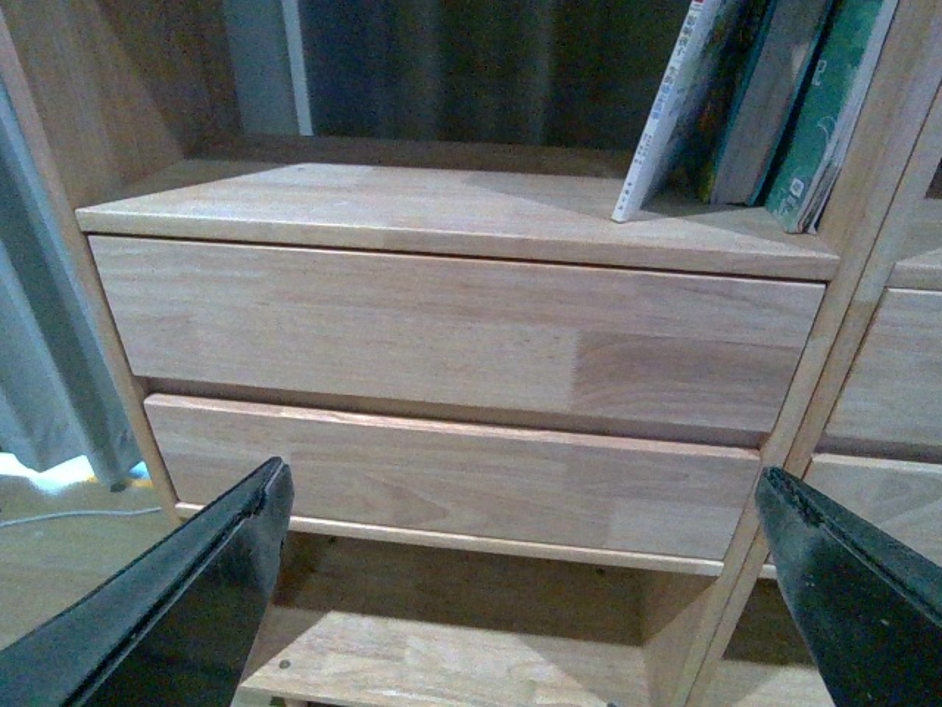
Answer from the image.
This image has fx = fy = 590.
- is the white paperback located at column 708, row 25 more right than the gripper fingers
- yes
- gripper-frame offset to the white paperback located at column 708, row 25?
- right 14.5cm, up 6.8cm and forward 35.3cm
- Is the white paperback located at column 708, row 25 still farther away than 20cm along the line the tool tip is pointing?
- yes
